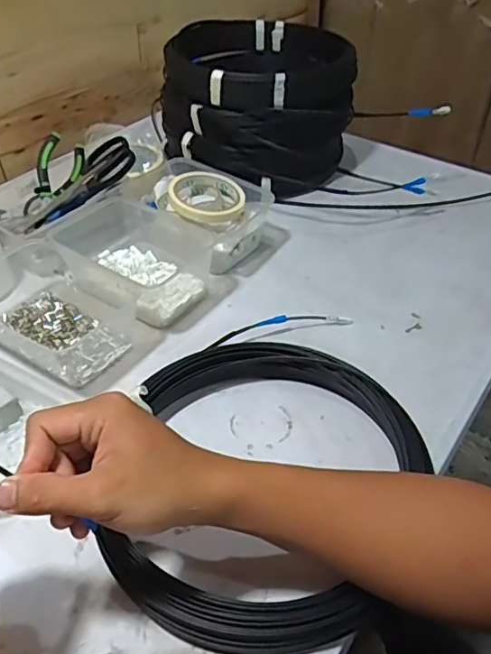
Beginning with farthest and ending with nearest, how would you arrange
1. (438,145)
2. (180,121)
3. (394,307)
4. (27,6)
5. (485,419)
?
1. (438,145)
2. (485,419)
3. (27,6)
4. (180,121)
5. (394,307)

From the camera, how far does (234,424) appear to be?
522mm

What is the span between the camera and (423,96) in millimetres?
1467

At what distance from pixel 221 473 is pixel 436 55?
138.3 centimetres

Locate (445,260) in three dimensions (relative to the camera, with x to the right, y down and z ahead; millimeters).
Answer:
(262, -86, 706)

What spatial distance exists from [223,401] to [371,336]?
188mm

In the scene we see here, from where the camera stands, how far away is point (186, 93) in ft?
2.582

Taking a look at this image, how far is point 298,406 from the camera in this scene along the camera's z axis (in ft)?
1.737

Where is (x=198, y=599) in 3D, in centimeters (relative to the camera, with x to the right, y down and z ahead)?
(-3.3, 18.9, 36.4)

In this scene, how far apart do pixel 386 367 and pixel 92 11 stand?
2.764 feet

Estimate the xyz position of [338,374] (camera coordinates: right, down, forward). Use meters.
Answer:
(0.090, 0.047, 0.517)

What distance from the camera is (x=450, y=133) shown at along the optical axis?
4.853ft

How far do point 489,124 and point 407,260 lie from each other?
0.876 metres

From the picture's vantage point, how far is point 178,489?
0.317 m

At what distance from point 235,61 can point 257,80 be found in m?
0.255

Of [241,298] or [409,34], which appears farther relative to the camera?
[409,34]

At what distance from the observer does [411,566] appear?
320 mm

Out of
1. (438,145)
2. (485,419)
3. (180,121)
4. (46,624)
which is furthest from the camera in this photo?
(438,145)

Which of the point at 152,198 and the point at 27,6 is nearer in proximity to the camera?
the point at 152,198

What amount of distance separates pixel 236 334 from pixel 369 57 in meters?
1.208

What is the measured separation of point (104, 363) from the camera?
58.1 cm

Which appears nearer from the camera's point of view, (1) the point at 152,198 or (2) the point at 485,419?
(1) the point at 152,198

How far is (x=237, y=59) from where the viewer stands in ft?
3.099
